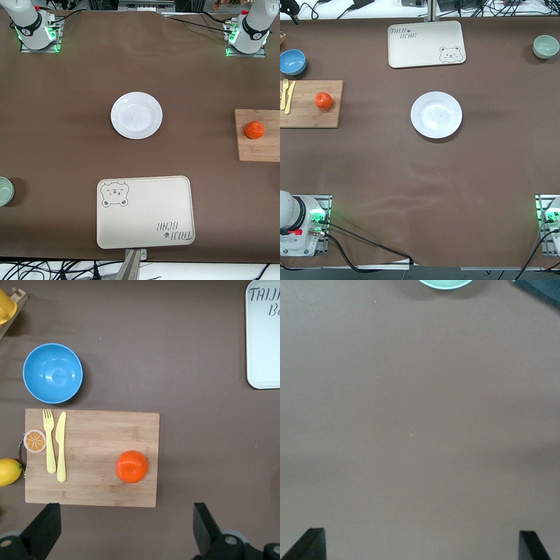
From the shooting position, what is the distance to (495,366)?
503 millimetres

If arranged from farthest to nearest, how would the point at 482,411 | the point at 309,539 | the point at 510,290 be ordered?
the point at 482,411, the point at 510,290, the point at 309,539

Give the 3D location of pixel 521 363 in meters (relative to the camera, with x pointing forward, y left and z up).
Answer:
(0.499, -0.158, 0.088)

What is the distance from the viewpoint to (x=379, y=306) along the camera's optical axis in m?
0.49

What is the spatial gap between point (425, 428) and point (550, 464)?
21.8 cm

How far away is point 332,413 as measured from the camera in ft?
1.76

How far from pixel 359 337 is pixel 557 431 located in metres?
0.35

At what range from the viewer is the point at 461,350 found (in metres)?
0.50

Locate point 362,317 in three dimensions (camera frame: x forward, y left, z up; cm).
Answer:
(49.7, 8.5, 15.4)

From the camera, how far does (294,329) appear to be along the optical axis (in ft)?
1.67

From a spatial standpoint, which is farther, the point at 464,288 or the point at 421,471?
the point at 421,471

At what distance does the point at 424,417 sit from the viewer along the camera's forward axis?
529 mm

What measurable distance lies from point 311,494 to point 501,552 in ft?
1.14

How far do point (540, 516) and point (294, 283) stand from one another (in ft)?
1.78

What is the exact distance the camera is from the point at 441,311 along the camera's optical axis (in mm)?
488

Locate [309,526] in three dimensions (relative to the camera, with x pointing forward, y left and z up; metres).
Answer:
(0.587, 0.191, -0.185)

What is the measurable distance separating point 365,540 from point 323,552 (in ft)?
1.53

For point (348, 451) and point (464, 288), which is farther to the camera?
point (348, 451)

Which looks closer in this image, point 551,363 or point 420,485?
point 551,363

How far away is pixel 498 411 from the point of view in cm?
52.0

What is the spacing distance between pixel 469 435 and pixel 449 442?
35 mm

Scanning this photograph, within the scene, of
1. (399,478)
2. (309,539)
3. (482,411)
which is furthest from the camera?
(399,478)

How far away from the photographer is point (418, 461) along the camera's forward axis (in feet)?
1.79
